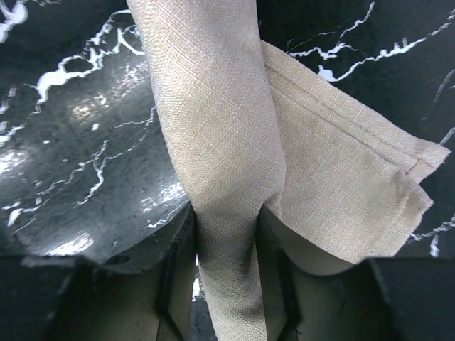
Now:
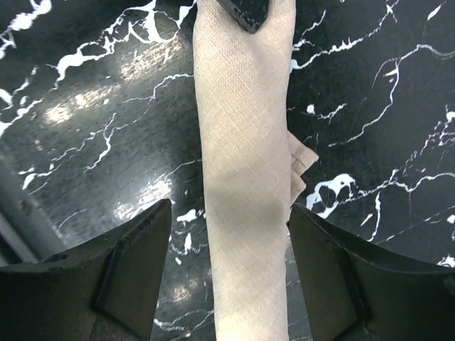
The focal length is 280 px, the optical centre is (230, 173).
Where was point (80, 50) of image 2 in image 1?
[62, 65]
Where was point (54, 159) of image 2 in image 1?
[40, 193]
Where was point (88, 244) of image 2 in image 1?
on the gripper
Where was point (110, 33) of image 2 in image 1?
[96, 43]
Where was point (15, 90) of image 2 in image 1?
out of view
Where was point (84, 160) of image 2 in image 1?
[74, 195]
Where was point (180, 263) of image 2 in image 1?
hidden
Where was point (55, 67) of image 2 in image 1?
[35, 86]
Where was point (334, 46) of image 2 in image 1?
[383, 51]
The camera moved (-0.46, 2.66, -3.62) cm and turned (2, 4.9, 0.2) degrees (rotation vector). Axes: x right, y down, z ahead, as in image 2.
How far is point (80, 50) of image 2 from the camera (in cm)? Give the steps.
Match in image 1: (62, 65)
Lens distortion: small
Without the rotation = (62, 65) rotated by (-2, -4.9, -0.2) degrees = (30, 71)
Parallax in x = 30 - 80 = -50 px
Pixels from centre = 30 - 230 = -200 px
Depth = (focal length * move right - pixels from centre * move ahead) / parallax = (280 * (-0.46) - (-200) * (-3.62)) / (-50) = (-128.8 - 724) / (-50) = -852.8 / (-50) = 17.1 cm
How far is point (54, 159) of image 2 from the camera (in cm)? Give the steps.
Match in image 1: (40, 193)
Lens distortion: small
Without the rotation = (40, 193) rotated by (-2, -4.9, -0.2) degrees = (2, 205)
Parallax in x = 2 - 54 = -52 px
Pixels from centre = 2 - 230 = -228 px
Depth = (focal length * move right - pixels from centre * move ahead) / parallax = (280 * (-0.46) - (-228) * (-3.62)) / (-52) = (-128.8 - 825.36) / (-52) = -954.16 / (-52) = 18.3 cm
